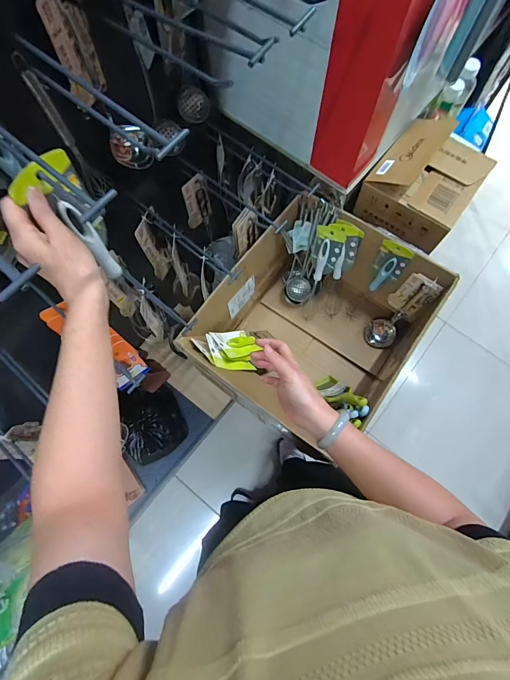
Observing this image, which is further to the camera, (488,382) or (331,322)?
(488,382)

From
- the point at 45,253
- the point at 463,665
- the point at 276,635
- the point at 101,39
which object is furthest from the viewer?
the point at 101,39

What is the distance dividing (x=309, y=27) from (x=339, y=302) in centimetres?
62.3

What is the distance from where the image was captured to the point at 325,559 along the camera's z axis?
270 mm

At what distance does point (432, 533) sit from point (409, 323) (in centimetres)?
66.9

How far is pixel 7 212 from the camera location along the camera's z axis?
336 millimetres

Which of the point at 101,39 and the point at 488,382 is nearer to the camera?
the point at 101,39

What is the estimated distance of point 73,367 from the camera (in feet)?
1.163

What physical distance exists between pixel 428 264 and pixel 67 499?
767 millimetres

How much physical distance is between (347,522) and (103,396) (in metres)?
0.274

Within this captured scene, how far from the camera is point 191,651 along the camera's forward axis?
0.219 meters

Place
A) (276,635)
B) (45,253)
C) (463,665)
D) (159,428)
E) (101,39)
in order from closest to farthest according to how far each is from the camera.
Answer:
(463,665) < (276,635) < (45,253) < (101,39) < (159,428)

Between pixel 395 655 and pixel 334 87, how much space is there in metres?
0.732

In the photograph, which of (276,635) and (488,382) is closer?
(276,635)

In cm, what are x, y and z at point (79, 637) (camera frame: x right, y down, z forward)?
(-11.1, 18.9, 22.2)

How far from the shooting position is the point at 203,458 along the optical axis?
4.487 ft

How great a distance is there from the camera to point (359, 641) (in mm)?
203

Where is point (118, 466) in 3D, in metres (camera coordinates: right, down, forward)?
(-0.145, 0.134, 0.370)

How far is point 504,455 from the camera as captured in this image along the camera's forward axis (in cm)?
130.6

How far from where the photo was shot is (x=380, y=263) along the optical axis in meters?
0.824

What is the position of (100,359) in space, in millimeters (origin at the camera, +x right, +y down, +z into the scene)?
(-165, 20, 372)

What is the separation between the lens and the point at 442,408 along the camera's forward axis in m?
1.403

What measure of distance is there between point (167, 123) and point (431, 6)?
48.1 cm
